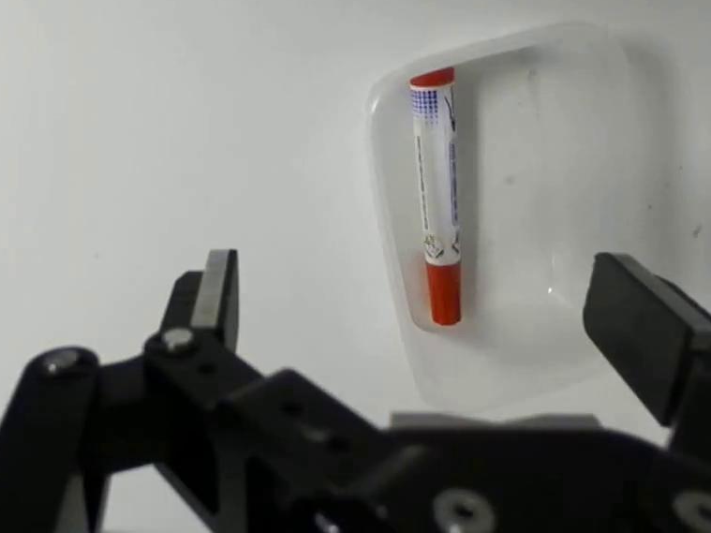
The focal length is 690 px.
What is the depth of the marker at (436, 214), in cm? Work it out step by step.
Real span ≈ 12.5 cm
Endpoints: (431, 71), (441, 325)
Apparent span = √((441 - 431)² + (325 - 71)²) = 254 px
Distance from the camera = focal length · real span / apparent span = 690 · 12.5 / 254 = 34.0 cm
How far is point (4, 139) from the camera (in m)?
0.30
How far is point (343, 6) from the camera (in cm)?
29.8
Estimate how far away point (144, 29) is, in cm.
29.0
